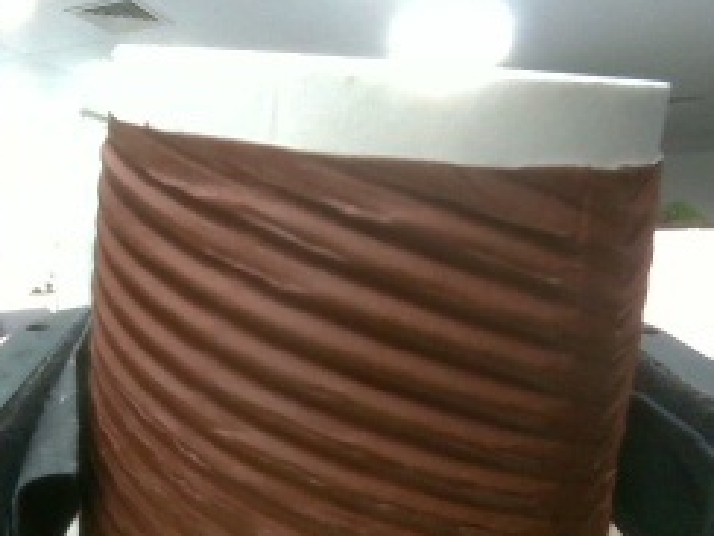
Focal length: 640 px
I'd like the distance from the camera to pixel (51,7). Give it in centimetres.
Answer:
From the viewpoint of this photo, pixel (51,7) is 440.0 centimetres away.
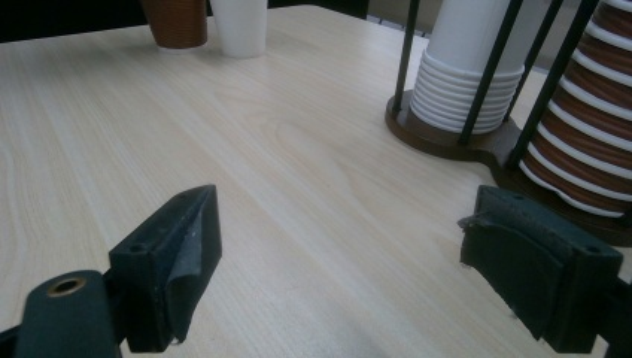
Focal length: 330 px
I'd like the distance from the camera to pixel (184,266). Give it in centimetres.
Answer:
From the viewpoint of this photo, pixel (184,266) is 7.1 centimetres away.
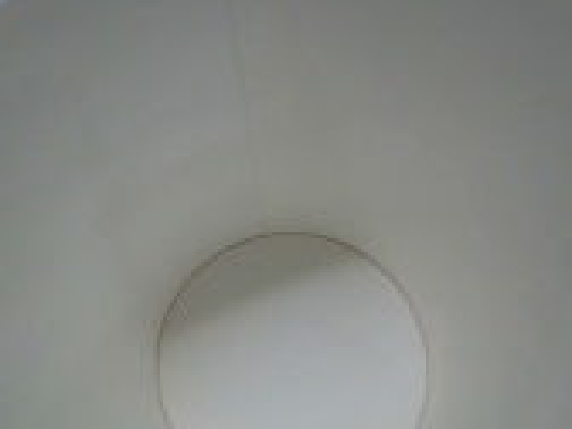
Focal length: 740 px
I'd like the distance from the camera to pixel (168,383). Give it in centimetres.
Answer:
From the viewpoint of this photo, pixel (168,383) is 16.4 centimetres away.
